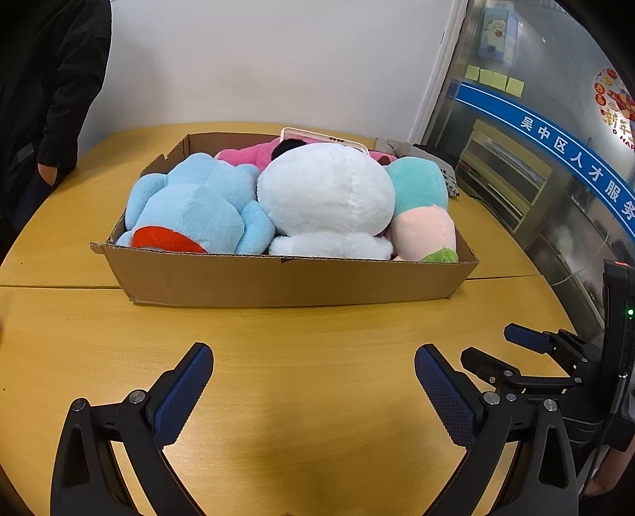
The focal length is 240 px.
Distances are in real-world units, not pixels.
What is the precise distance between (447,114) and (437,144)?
0.547 ft

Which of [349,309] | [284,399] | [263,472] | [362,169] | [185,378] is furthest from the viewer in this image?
[349,309]

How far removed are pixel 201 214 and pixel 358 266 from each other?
160mm

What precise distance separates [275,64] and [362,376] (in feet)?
3.148

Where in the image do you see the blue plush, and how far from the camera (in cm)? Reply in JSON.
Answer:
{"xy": [194, 206], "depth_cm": 20.5}

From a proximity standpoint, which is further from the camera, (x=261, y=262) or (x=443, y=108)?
(x=443, y=108)

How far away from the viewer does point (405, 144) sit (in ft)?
2.294

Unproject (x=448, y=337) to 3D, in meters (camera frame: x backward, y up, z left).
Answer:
(-0.291, -0.089, -0.184)

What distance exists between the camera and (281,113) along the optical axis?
78.9cm

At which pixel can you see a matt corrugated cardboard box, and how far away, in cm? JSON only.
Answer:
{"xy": [285, 283], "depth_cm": 23.7}

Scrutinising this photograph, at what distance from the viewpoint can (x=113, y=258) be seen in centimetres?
16.9

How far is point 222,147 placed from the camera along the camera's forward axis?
41.6 centimetres

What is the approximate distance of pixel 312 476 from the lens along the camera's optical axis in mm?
156

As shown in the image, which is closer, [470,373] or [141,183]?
[141,183]

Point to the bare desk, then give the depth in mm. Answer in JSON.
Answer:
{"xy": [301, 337], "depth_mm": 253}

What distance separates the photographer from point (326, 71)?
68.5 cm

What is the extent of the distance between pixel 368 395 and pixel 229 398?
5.29 inches

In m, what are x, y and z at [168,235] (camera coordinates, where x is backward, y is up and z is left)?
(-0.187, 0.033, 0.129)

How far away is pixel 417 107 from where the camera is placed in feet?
2.777

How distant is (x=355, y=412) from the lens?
0.676 feet
